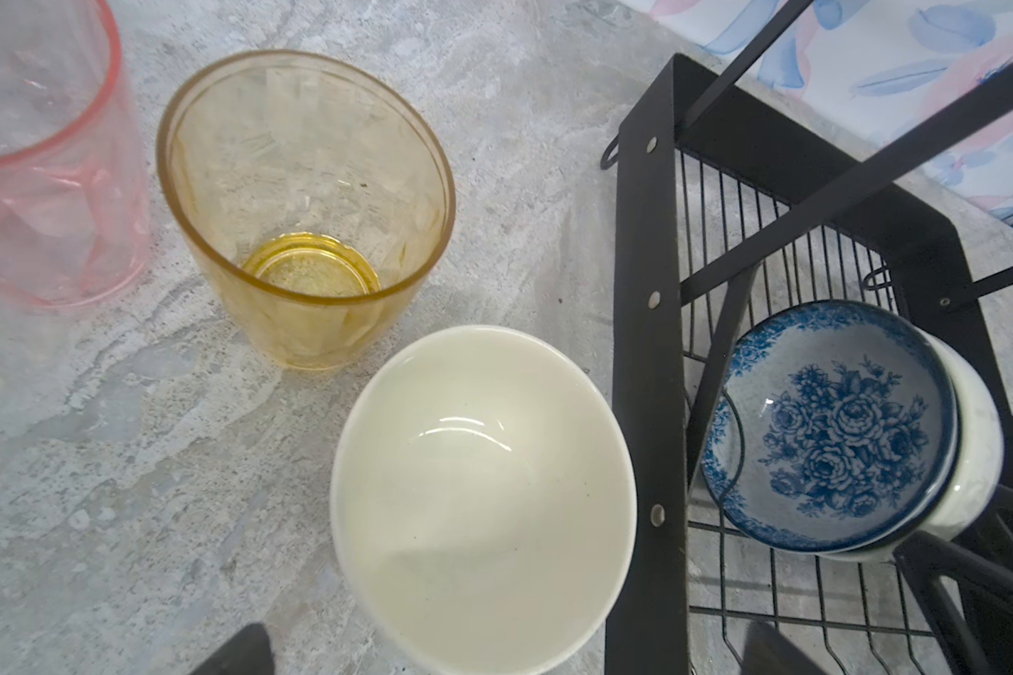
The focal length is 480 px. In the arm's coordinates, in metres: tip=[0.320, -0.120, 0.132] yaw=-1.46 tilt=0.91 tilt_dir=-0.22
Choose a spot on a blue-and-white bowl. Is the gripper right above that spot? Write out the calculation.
Blue-and-white bowl: at (827, 431)
Spot straight below the gripper: (424, 625)
Gap right in the image ~ 0.221 m
Gap up in the image ~ 0.081 m
Image right, in the arm's axes = (cos(yaw), sin(yaw)) = (cos(-1.46), sin(-1.46)) = (0.111, -0.994)
Image up, in the arm's axes = (-sin(yaw), cos(yaw)) = (0.994, 0.111)
Move = gap right * image right + gap up * image up = 0.221 * (0.111, -0.994) + 0.081 * (0.994, 0.111) = (0.105, -0.211) m
Target = tip + move = (0.320, -0.120) + (0.105, -0.211) = (0.425, -0.331) m
Length of the move = sqrt(0.105**2 + (-0.211)**2) = 0.236 m
Lined up (within 0.02 m)? 0.236 >= 0.02, so no
